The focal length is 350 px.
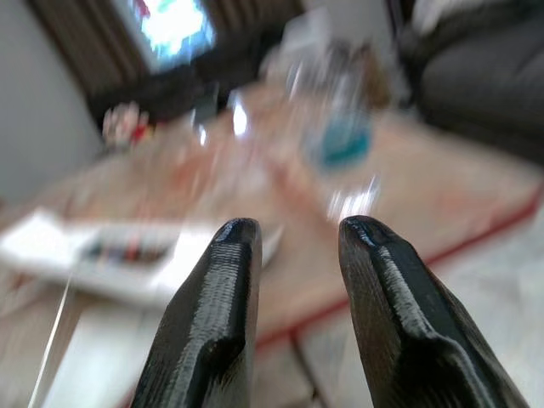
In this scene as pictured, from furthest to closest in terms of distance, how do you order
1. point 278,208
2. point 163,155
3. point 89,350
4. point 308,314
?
point 163,155 → point 278,208 → point 89,350 → point 308,314

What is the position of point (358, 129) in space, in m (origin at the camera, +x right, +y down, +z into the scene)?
(0.055, -0.049, 0.228)

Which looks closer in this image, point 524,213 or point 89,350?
point 524,213

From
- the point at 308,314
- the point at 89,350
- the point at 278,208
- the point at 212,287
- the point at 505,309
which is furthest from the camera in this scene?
the point at 505,309

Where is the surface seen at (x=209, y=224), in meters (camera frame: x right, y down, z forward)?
(-0.066, 0.021, 0.350)

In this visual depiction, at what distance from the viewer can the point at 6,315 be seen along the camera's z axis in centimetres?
35.8

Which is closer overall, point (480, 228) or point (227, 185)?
point (480, 228)

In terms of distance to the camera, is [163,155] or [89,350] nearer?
[89,350]

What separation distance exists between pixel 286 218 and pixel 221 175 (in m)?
0.19

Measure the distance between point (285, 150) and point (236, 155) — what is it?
0.298 feet

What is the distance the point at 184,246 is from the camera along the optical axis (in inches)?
9.54

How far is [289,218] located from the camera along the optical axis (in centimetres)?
29.8

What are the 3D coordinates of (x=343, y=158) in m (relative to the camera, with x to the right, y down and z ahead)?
(0.046, -0.031, 0.232)

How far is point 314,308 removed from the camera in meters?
0.20

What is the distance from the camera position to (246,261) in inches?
2.80

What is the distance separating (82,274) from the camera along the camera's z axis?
0.28m

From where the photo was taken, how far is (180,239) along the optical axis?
0.25 metres

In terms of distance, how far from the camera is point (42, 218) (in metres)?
0.42

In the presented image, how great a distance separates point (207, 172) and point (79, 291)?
22.7 cm

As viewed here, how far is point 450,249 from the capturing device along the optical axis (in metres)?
0.20

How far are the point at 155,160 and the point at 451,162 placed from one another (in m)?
0.58

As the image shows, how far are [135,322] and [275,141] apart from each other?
31.5cm

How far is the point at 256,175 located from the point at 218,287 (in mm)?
354
